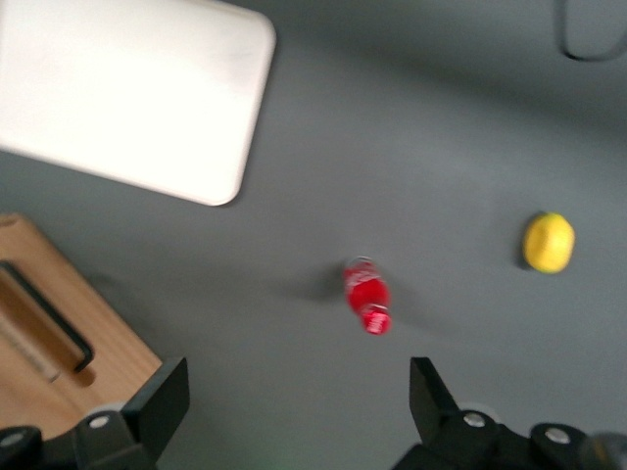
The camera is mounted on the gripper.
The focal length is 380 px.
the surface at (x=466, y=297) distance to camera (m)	0.583
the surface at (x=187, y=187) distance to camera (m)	0.555
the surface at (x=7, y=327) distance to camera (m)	0.432
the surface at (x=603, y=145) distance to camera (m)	0.539
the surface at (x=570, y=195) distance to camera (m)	0.553
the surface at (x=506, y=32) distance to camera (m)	0.513
